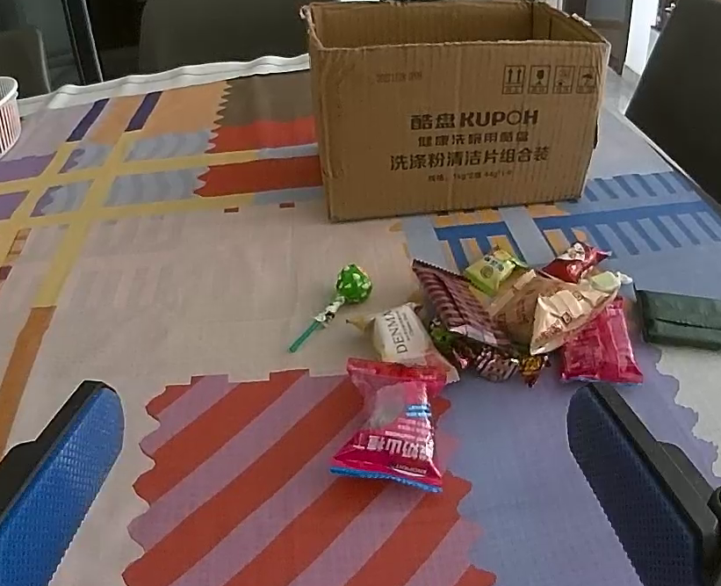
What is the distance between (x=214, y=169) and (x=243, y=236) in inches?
5.02

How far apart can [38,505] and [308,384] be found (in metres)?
0.256

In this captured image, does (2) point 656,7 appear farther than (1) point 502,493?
Yes

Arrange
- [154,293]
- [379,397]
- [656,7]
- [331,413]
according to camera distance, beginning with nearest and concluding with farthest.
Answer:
[379,397], [331,413], [154,293], [656,7]

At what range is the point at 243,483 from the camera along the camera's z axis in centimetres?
27.7

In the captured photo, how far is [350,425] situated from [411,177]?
8.24 inches

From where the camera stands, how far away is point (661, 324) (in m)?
0.330

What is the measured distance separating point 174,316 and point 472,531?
247 millimetres

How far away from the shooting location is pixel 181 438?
11.69 inches

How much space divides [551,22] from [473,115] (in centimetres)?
16.5

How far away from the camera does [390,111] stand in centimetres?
37.7

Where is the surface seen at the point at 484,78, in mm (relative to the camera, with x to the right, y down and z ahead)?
(92, -155, 365)

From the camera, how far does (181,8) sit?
83.0cm

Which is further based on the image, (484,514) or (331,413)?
(331,413)

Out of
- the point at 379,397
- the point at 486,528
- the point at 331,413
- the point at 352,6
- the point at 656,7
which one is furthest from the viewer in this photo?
the point at 656,7

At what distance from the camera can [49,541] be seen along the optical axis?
7.3cm

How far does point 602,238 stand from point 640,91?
25.96 inches

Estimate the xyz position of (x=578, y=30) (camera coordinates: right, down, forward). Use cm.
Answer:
(19.2, -22.2, 40.0)

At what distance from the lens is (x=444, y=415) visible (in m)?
0.307

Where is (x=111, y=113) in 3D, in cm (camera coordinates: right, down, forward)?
(-34.7, -24.2, 66.1)

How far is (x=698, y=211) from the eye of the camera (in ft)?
1.443

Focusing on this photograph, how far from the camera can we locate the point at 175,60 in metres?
0.853

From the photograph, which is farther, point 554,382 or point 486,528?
point 554,382
